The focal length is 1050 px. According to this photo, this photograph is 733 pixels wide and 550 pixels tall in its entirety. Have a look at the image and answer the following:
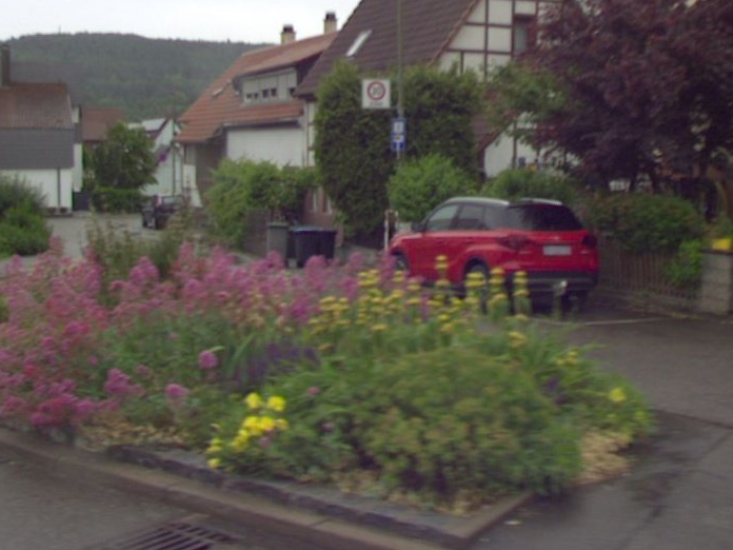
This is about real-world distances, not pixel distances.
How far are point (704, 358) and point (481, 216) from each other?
5.64m

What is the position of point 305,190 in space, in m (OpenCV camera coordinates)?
(-2.10, -2.88, 36.29)

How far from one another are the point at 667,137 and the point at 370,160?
389 inches

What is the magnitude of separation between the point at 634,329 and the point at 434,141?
11998mm

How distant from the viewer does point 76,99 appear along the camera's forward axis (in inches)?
2587

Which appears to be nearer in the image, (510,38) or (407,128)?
(407,128)

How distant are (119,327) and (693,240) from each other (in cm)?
944

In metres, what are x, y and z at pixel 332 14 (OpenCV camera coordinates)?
(-1.47, -10.82, 44.28)

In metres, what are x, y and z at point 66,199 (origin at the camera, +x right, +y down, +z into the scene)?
(-17.16, -4.22, 59.95)

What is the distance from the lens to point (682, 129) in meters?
15.4

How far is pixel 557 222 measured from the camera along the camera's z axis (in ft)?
47.8

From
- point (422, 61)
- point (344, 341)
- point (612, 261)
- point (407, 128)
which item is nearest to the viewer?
point (344, 341)

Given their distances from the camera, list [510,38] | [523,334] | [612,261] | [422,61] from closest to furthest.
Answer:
1. [523,334]
2. [612,261]
3. [422,61]
4. [510,38]

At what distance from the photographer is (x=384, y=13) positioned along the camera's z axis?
33786 millimetres

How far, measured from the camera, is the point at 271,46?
4950 centimetres

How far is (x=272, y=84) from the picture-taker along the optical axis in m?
41.5

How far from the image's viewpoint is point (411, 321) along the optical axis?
6.34 m

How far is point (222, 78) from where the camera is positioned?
5248 centimetres

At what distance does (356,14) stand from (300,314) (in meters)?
30.5

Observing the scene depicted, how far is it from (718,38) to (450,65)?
14109 mm

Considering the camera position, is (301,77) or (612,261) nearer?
(612,261)

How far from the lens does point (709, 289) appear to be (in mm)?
14281

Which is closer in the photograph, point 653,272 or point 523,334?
point 523,334
